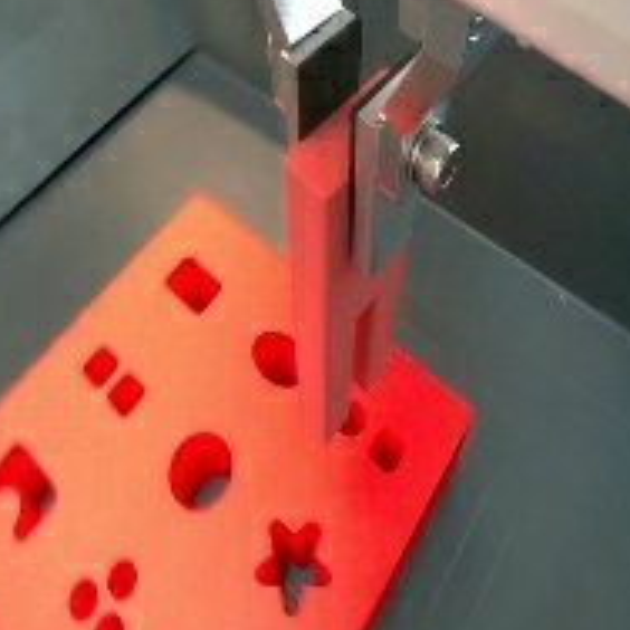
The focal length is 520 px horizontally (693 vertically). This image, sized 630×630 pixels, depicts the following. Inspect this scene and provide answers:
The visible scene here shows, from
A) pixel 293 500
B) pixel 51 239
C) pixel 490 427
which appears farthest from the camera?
pixel 51 239

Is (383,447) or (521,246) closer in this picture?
(383,447)

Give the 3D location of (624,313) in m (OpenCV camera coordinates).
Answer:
(0.224, -0.001, 0.372)

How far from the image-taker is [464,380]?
14.32 inches

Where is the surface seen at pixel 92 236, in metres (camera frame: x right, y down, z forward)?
(-0.184, -0.049, 0.434)

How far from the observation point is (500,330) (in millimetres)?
381

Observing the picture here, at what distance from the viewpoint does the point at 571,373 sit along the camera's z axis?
36.3 cm

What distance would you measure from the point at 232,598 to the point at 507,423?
199mm

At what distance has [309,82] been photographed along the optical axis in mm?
129

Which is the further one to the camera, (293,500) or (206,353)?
(206,353)

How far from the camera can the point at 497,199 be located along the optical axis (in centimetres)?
39.7

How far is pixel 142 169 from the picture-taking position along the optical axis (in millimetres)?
468

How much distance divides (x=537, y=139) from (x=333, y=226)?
0.28m

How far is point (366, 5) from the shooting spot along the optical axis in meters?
0.39

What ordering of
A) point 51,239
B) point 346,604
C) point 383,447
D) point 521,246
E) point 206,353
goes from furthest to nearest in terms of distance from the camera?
point 51,239 → point 521,246 → point 206,353 → point 383,447 → point 346,604

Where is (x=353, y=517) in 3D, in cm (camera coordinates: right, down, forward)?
(2.0, 8.0, 27.5)

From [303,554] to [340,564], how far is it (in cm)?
3.1

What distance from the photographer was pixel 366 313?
182mm

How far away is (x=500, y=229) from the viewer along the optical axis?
0.41 m

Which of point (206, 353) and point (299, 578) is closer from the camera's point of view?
point (299, 578)

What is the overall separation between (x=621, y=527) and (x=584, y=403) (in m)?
0.07

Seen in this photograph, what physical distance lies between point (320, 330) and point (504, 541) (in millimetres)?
216

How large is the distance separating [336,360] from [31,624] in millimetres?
198
